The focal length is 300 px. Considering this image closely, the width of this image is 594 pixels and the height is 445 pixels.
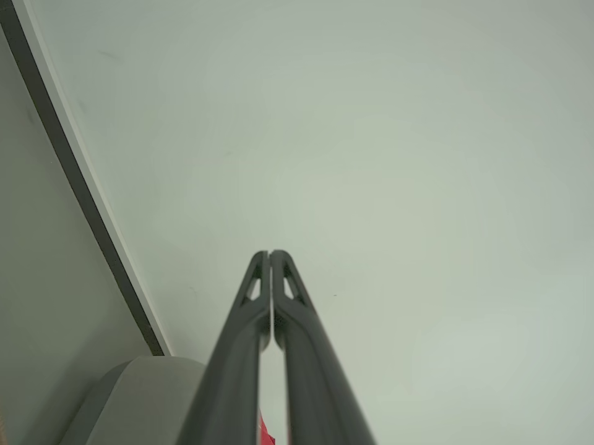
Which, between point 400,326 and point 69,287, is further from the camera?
point 400,326

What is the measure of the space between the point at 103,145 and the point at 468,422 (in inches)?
59.00

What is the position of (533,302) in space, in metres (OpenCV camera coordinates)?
(0.633, 0.216, 0.845)

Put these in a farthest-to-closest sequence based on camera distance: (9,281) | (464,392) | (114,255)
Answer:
(464,392)
(114,255)
(9,281)

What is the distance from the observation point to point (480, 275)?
0.802 m

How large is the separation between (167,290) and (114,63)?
55.7cm

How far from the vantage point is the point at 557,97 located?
0.599m

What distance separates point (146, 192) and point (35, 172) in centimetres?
21.8

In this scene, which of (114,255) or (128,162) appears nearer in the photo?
(128,162)

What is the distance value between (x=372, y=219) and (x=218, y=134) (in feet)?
1.278

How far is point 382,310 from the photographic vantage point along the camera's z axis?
2.799 feet

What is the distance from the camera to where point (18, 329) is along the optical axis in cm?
47.4

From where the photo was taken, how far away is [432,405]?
107.7 cm

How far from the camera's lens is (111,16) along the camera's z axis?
1.632 ft

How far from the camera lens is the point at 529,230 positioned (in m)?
0.738

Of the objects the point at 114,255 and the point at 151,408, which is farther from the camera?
the point at 114,255

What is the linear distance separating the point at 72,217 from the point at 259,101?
0.501 m

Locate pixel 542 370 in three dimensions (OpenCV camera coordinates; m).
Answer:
(0.785, 0.475, 0.990)

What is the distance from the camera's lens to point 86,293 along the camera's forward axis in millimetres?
660

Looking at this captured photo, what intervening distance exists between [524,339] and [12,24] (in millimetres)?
1445

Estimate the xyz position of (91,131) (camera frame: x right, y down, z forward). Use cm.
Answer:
(-42.8, -19.3, 58.7)

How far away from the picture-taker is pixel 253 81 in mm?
564

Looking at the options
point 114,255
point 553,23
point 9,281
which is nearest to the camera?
point 9,281
